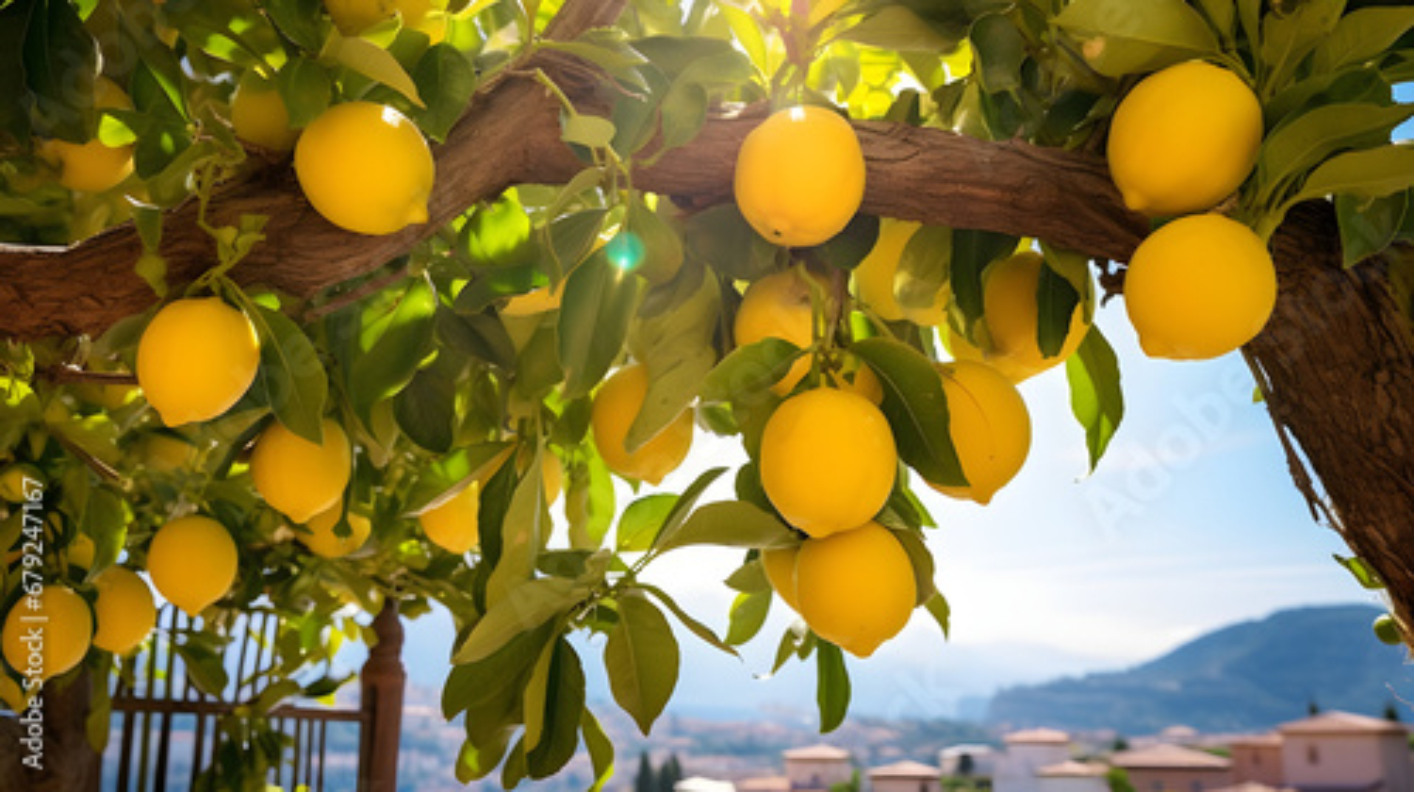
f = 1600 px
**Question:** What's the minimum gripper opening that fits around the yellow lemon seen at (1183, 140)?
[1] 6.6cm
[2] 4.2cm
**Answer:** 1

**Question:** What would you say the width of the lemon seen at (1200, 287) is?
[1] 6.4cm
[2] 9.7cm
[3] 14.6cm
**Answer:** 1

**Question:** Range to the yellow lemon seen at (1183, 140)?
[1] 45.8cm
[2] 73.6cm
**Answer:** 2

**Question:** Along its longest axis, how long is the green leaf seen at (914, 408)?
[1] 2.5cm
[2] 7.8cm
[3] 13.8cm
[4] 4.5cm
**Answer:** 2

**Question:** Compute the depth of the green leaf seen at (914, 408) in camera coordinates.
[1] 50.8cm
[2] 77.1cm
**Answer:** 2

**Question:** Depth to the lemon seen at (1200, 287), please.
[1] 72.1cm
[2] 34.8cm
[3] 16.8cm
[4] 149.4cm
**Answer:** 1

